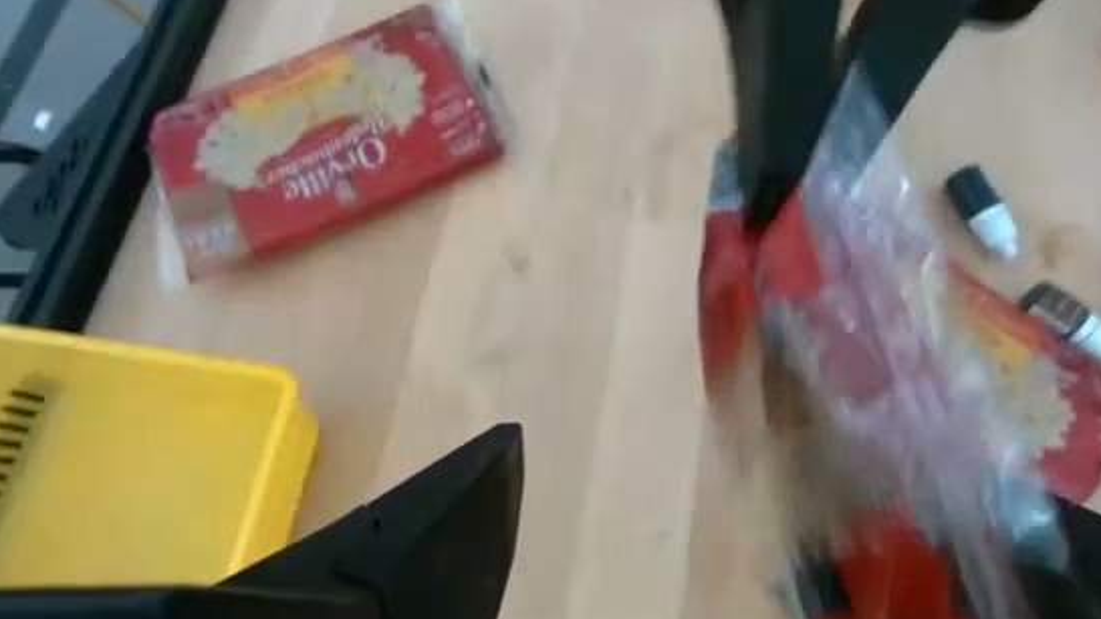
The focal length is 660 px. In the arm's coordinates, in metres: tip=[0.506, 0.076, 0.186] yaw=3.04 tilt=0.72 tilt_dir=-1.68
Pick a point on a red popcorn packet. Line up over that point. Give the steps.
Red popcorn packet: at (295, 150)
Spot straight below the gripper: (651, 529)
Error right in the picture ≈ -0.171 m
Error up in the picture ≈ 0.174 m
Picture right, in the arm's axes = (cos(yaw), sin(yaw)) = (cos(3.04), sin(3.04)) = (-0.995, 0.101)
Picture up, in the arm's axes = (-sin(yaw), cos(yaw)) = (-0.101, -0.995)
Move = error right × picture right + error up × picture up = -0.171 × (-0.995, 0.101) + 0.174 × (-0.101, -0.995) = (0.153, -0.190) m
New position = tip + move = (0.506, 0.076) + (0.153, -0.190) = (0.659, -0.114) m
Distance to move = √(0.153² + (-0.190)²) = 0.244 m
Lined up before the move (within 0.02 m)? 0.244 ≥ 0.02, so no
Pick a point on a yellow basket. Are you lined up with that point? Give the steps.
Yellow basket: at (148, 444)
Spot straight below the gripper: (651, 529)
Error right in the picture ≈ -0.223 m
Error up in the picture ≈ 0.035 m
Picture right, in the arm's axes = (cos(yaw), sin(yaw)) = (cos(3.04), sin(3.04)) = (-0.995, 0.101)
Picture up, in the arm's axes = (-sin(yaw), cos(yaw)) = (-0.101, -0.995)
Move = error right × picture right + error up × picture up = -0.223 × (-0.995, 0.101) + 0.035 × (-0.101, -0.995) = (0.218, -0.057) m
New position = tip + move = (0.506, 0.076) + (0.218, -0.057) = (0.724, 0.019) m
Distance to move = √(0.218² + (-0.057)²) = 0.225 m
Lined up (within 0.02 m)? 0.225 ≥ 0.02, so no
